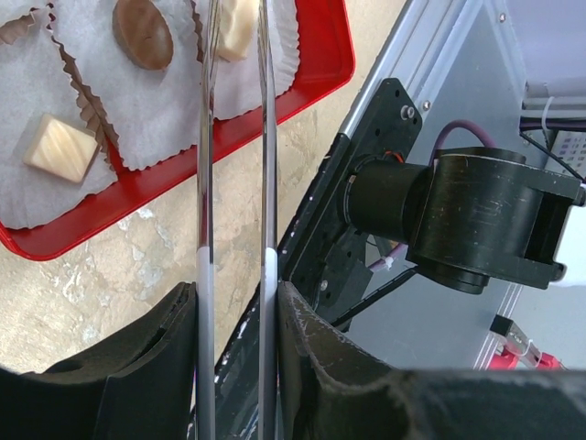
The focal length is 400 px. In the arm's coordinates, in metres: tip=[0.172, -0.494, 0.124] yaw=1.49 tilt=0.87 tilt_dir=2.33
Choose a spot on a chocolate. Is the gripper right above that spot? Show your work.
Chocolate: at (140, 29)
Where the gripper would land: (129, 233)
Offset right in the image ≈ 0.003 m
Offset up in the image ≈ 0.108 m
Image right, in the arm's axes = (cos(yaw), sin(yaw)) = (cos(1.49), sin(1.49)) = (0.081, 0.997)
Image up, in the arm's axes = (-sin(yaw), cos(yaw)) = (-0.997, 0.081)
Move = offset right × image right + offset up × image up = 0.003 × (0.081, 0.997) + 0.108 × (-0.997, 0.081) = (-0.107, 0.012) m
Target = tip + move = (0.172, -0.494) + (-0.107, 0.012) = (0.065, -0.482) m
Length of the move = √((-0.107)² + 0.012²) = 0.108 m
Lined up (within 0.02 m)? 0.108 ≥ 0.02, so no
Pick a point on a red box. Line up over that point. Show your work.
Red box: at (40, 243)
Where the gripper would land: (129, 233)
Offset right in the image ≈ -0.054 m
Offset up in the image ≈ 0.014 m (measured parallel to the ground, though from here the point appears below the landing spot)
Image right, in the arm's axes = (cos(yaw), sin(yaw)) = (cos(1.49), sin(1.49)) = (0.081, 0.997)
Image up, in the arm's axes = (-sin(yaw), cos(yaw)) = (-0.997, 0.081)
Move = offset right × image right + offset up × image up = -0.054 × (0.081, 0.997) + 0.014 × (-0.997, 0.081) = (-0.018, -0.053) m
Target = tip + move = (0.172, -0.494) + (-0.018, -0.053) = (0.154, -0.547) m
Length of the move = √((-0.018)² + (-0.053)²) = 0.056 m
Lined up to begin with (within 0.02 m)? 0.056 ≥ 0.02, so no
